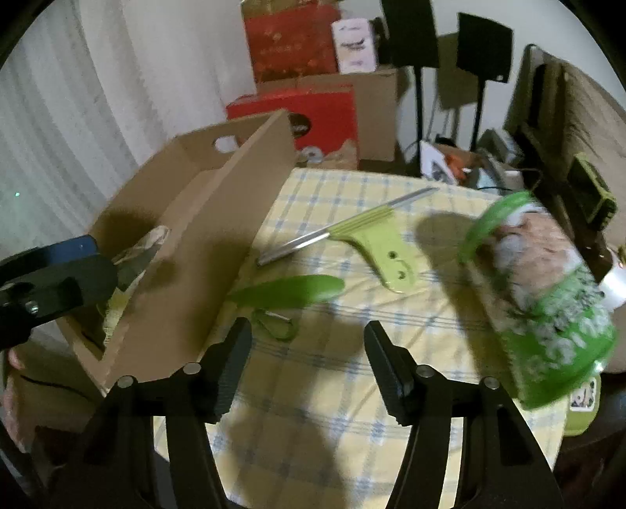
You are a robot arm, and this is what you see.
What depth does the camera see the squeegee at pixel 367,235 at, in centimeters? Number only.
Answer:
22.2
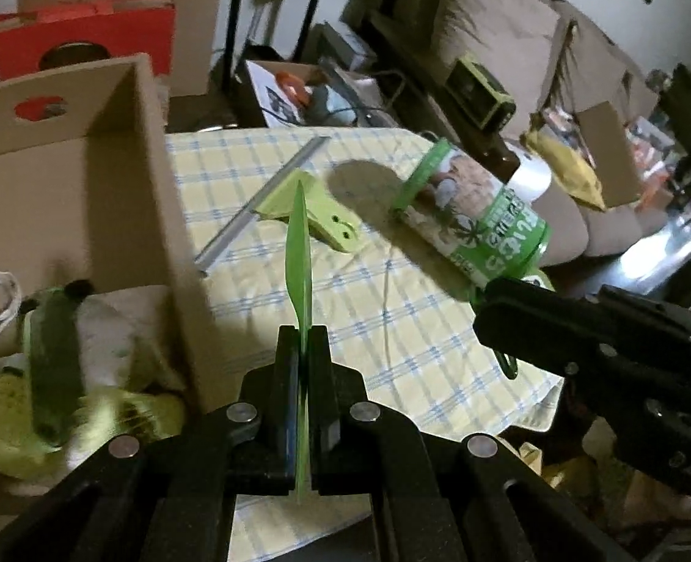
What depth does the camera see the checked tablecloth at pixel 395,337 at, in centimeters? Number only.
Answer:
36.4
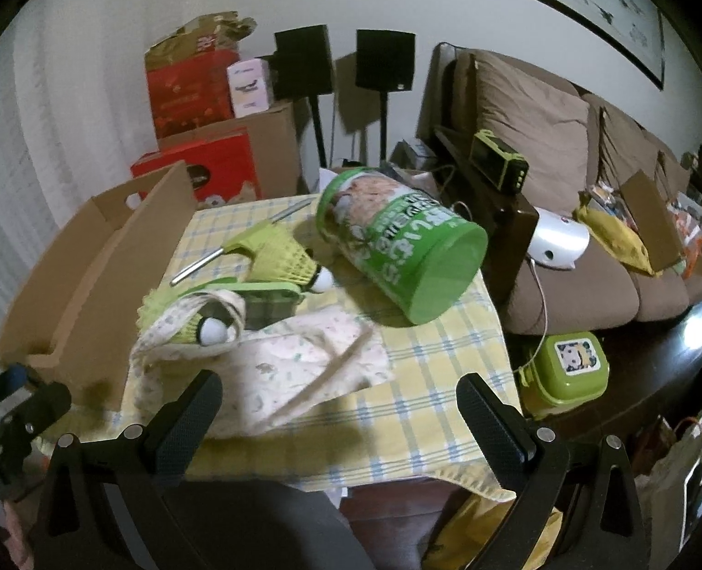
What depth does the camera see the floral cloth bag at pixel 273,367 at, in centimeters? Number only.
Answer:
20.4
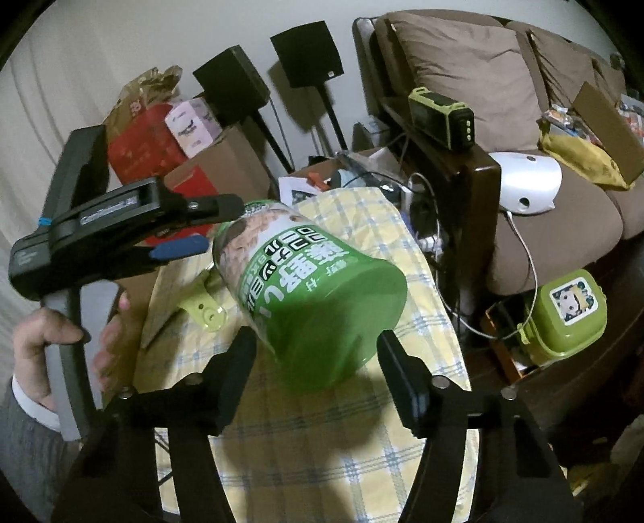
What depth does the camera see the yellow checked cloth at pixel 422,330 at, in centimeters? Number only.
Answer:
18.5
